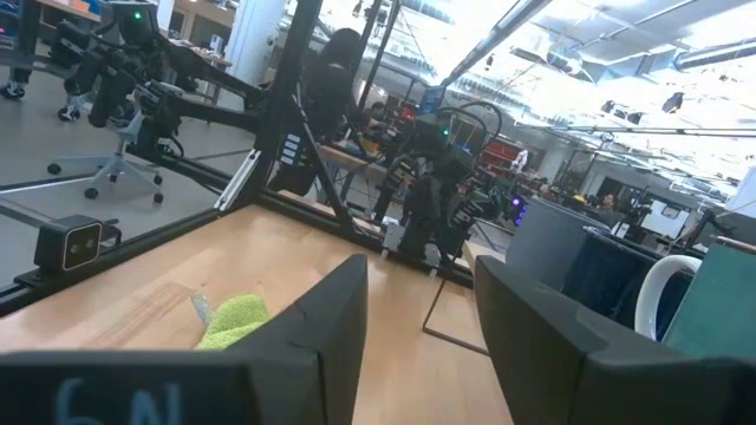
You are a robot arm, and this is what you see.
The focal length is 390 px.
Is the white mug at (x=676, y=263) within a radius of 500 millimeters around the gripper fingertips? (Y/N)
Y.
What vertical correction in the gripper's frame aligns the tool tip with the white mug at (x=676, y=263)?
Down 64 millimeters.
